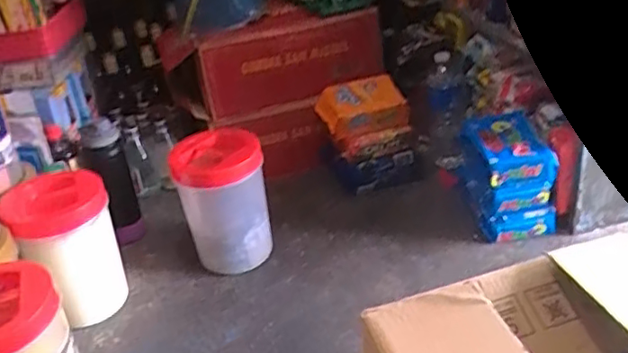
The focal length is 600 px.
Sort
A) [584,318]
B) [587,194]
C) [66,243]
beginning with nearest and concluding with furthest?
[584,318], [66,243], [587,194]

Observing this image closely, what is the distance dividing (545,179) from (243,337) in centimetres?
58.0

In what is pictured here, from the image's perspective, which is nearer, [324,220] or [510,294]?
[510,294]

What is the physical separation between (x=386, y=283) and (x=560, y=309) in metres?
0.434

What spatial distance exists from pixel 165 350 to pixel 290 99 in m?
0.582

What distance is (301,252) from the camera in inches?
46.00

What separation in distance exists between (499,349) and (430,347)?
0.213 feet

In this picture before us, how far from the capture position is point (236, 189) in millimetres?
1027

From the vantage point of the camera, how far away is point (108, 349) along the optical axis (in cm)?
104.3

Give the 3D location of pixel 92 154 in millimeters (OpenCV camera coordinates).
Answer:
(-415, -41, 1121)

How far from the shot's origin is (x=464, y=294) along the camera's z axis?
0.642 metres

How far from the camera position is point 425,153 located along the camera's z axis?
1305 mm

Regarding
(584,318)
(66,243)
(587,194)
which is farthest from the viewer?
(587,194)

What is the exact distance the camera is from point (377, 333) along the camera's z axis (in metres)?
0.612

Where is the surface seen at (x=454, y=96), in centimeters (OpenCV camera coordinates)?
(29.8, -16.9, 127.1)

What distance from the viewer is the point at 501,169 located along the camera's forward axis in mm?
1014

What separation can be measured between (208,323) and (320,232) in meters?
0.298

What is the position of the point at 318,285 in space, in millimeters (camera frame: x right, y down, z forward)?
(7, 199, 1099)

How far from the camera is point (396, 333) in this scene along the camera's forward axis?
60.1 centimetres

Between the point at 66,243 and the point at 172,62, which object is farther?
the point at 172,62

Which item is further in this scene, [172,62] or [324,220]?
[324,220]

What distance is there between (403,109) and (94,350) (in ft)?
2.451

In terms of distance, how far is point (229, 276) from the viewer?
1.119 metres
